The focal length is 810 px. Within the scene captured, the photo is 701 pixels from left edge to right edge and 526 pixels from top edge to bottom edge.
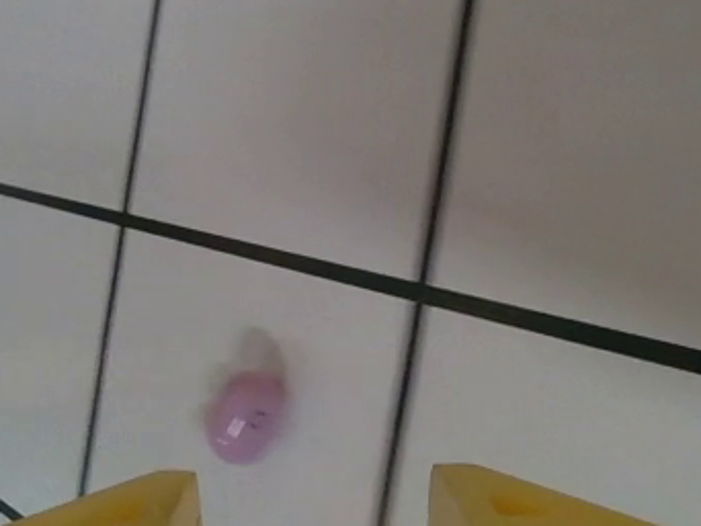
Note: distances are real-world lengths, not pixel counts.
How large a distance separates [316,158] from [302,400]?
55 mm

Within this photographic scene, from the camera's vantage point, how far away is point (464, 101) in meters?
0.164

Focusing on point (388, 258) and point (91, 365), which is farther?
point (91, 365)

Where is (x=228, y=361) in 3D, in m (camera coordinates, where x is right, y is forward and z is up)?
(-0.030, 0.200, -0.024)

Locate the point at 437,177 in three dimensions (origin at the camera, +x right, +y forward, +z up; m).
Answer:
(0.018, 0.167, 0.018)

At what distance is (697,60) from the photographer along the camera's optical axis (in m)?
0.138

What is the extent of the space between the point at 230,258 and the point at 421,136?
60mm

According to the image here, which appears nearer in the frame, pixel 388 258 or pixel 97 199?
pixel 388 258

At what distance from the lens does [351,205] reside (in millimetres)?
179

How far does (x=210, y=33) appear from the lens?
0.208 m

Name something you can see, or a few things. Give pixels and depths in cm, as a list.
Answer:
- pink earbud (251, 418): 19.5 cm

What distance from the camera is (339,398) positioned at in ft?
0.591

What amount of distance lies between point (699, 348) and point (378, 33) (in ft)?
0.299

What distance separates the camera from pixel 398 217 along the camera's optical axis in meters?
0.172

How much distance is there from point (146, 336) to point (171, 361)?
1.2 centimetres

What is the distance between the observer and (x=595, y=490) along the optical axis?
0.482 ft

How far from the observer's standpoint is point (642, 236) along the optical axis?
143 millimetres

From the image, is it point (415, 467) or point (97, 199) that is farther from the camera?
point (97, 199)
